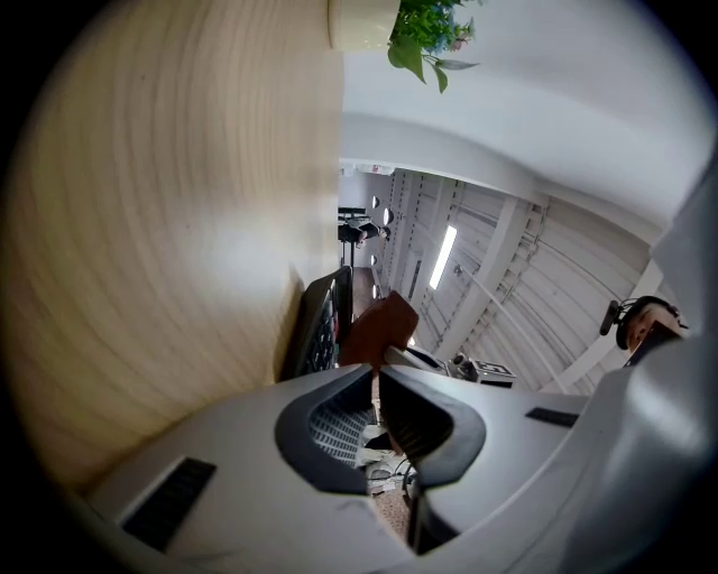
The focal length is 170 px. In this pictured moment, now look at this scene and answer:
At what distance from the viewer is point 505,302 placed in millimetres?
2052

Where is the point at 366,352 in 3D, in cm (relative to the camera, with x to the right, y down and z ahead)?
(-0.8, 10.2, 23.2)

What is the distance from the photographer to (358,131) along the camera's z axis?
83.4 centimetres

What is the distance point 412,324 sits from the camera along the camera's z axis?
0.773 feet

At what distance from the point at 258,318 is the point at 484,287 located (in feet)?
8.455

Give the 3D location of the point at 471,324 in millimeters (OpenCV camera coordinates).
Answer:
(1767, 753, 2679)

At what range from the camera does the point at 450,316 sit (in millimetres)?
3313

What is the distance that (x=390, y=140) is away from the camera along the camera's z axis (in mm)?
889

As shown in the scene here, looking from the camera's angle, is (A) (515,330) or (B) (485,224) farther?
(B) (485,224)

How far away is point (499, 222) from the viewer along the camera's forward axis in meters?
1.735

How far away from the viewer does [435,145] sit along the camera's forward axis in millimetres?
914

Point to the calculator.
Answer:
(318, 330)

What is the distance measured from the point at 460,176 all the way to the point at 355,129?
827 mm

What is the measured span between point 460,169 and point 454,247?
2378mm

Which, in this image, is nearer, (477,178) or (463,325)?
(477,178)

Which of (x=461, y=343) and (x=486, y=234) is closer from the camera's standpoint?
(x=486, y=234)

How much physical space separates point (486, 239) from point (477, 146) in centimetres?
182.2

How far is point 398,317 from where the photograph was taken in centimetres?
23.5
